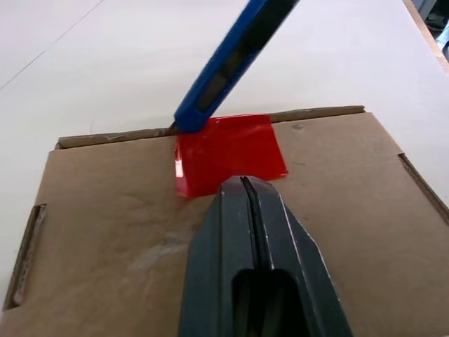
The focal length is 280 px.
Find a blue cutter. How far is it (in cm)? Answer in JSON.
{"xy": [262, 17], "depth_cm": 8.1}
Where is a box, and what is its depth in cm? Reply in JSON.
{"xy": [99, 270], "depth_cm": 8.5}
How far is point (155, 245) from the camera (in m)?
0.09
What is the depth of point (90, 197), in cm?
9.9
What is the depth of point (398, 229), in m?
0.10
